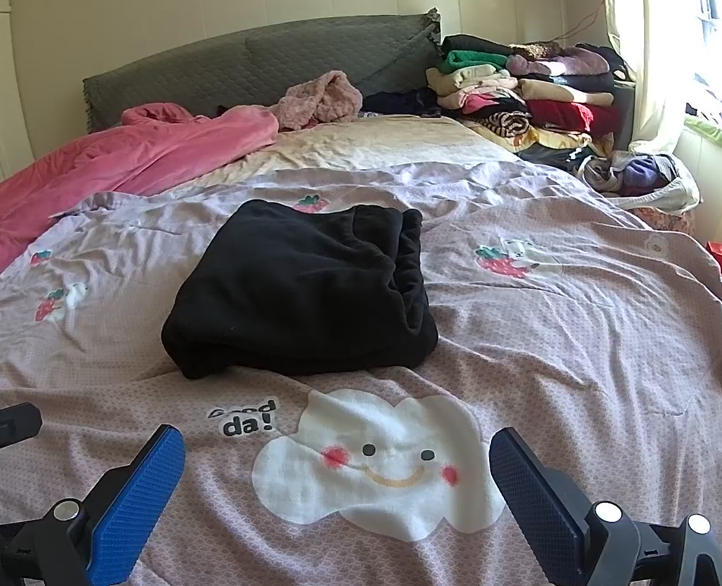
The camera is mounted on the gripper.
(1) Give the 3D distance separating the bed near (617, 366) and the point at (582, 146).
Solution: 65.8 inches
(2) Which one's further back, the bed near (617, 366) or the point at (582, 146)?
Solution: the point at (582, 146)
(3) what's the real distance the point at (642, 366) to the point at (395, 338)
Solution: 8.1 inches
(4) how far is it the point at (615, 359) to the point at (133, 303)
Solution: 18.6 inches
(5) i need the depth for the point at (187, 420)
Solution: 8.6 inches
(6) Which is at less depth: the point at (615, 359) or the point at (133, 303)?
Solution: the point at (615, 359)
(7) I want to know how far the point at (187, 420) is from the point at (344, 309).
Solution: 5.0 inches
